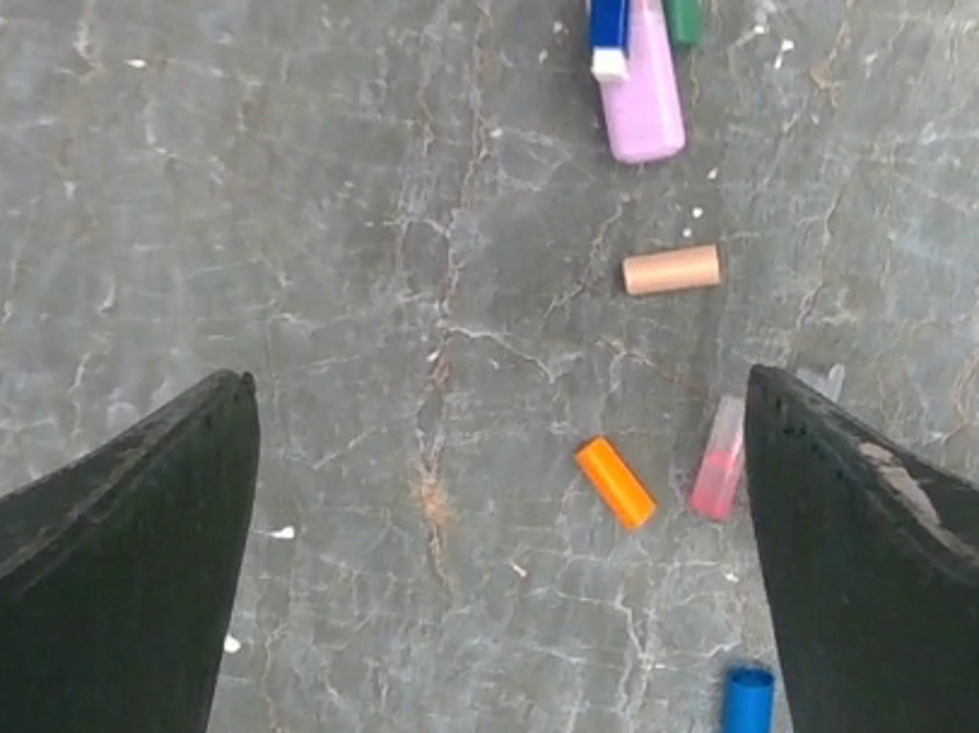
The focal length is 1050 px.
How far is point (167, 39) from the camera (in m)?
0.38
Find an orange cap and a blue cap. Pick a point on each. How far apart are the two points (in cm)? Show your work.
Orange cap: at (625, 497), depth ≈ 34.4 cm
Blue cap: at (746, 698), depth ≈ 33.4 cm
Gap in the image plane ≈ 7.3 cm
Depth gap = 34.4 - 33.4 = 1.0 cm
Straight-line distance = √(gap in the image plane² + depth gap²) = √(7.3² + 1.0²) = 7.4 cm
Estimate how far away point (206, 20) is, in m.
0.37
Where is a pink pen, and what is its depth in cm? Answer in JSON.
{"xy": [640, 102], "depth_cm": 32.7}
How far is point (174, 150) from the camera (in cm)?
37.6
